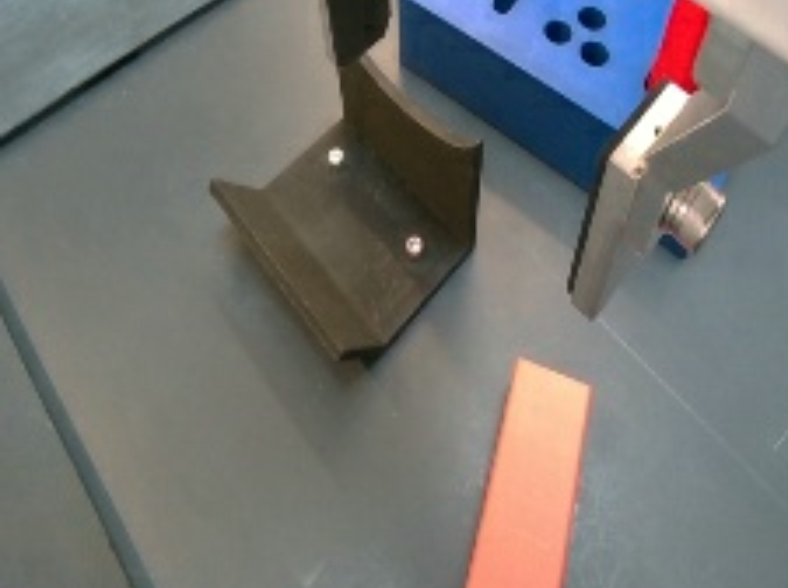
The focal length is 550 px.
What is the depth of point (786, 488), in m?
0.28
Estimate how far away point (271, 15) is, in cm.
44.1
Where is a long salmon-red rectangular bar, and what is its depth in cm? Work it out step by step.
Location: (516, 579)
Edge pixels: (481, 527), (566, 545)
Span in the image = sqrt((566 - 481)^2 + (545 - 527)^2) = 87 px
Physical span ≈ 3.9 cm
Depth = focal length * physical span / span in the image = 550 * 3.9 / 87 = 24.7 cm
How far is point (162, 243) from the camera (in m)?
0.35
